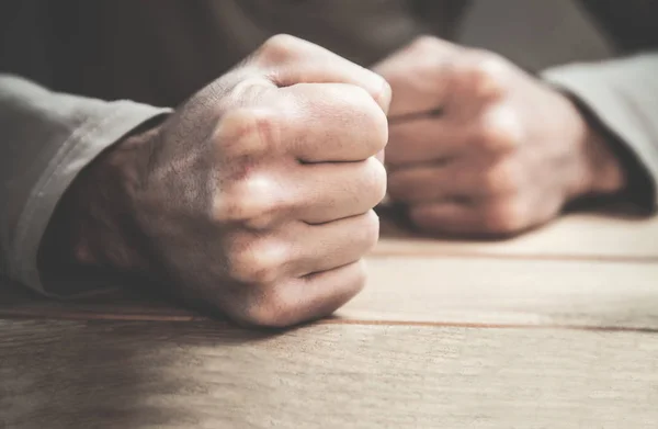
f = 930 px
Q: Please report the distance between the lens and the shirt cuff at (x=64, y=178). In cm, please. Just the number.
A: 46.6
